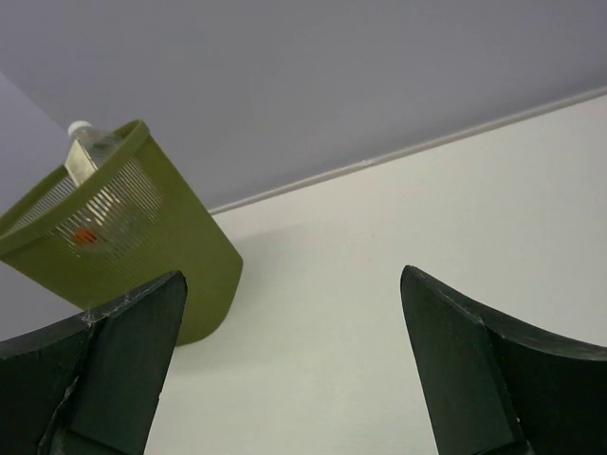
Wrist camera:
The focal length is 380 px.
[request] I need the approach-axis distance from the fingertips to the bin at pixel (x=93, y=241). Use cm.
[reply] 20.6 centimeters
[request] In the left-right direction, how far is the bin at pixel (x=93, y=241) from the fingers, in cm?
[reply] left 25.6 centimeters
